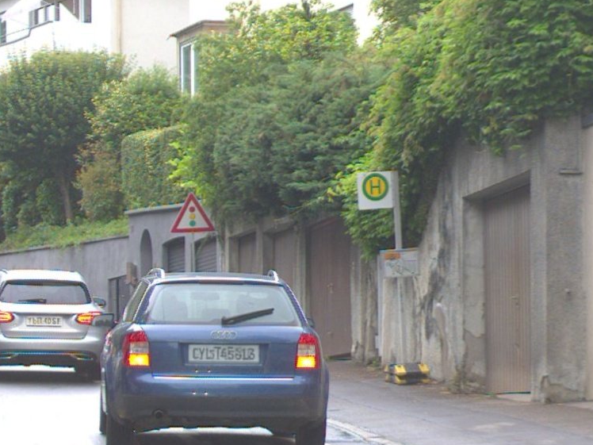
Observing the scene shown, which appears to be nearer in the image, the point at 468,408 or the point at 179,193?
the point at 468,408

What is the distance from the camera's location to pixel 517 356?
31423mm

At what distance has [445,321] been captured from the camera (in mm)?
34280

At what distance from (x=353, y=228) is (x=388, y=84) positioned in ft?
13.8

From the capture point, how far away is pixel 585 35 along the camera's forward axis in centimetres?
2740

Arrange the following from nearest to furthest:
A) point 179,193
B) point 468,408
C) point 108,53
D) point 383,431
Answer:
point 383,431, point 468,408, point 179,193, point 108,53

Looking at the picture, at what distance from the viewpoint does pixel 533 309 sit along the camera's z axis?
100 feet

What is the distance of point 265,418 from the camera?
20.3 m

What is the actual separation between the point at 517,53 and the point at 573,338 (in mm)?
2959

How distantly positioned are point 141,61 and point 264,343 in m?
49.3

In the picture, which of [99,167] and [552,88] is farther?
[99,167]

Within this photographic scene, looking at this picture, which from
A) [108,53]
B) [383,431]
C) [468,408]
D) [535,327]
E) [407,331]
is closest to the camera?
[383,431]

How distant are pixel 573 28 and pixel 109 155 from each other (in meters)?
39.0

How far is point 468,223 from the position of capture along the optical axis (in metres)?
32.9

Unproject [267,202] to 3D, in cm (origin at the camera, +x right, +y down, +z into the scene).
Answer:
(-45, -31, 4314)

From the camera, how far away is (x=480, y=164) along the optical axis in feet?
106

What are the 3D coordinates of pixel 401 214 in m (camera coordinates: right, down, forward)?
(1.36, -0.11, 35.15)

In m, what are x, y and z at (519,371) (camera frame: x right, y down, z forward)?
(2.57, 1.71, 31.26)

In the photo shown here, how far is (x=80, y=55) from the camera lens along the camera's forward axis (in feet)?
227

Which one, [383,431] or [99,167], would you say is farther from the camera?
[99,167]

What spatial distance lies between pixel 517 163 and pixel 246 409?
10607mm

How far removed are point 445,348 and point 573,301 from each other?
21.6 ft

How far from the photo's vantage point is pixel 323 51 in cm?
4247
